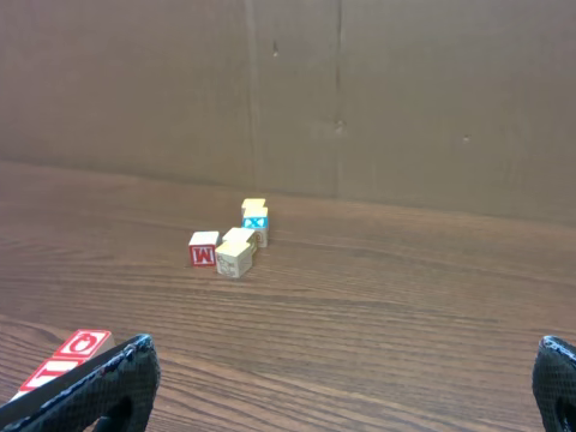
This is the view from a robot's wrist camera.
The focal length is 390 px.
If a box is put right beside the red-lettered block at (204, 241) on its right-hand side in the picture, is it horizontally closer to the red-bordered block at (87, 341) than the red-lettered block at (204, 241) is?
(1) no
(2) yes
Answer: 1
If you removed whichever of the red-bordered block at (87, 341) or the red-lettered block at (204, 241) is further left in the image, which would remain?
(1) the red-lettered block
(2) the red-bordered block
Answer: 1
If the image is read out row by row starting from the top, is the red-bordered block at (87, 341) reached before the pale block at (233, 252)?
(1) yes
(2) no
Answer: 2
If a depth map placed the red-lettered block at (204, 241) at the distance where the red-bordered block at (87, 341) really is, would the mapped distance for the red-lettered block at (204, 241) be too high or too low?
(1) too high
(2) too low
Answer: 2
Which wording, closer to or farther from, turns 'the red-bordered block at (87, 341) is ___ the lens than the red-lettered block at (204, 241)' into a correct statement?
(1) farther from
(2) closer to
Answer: 2
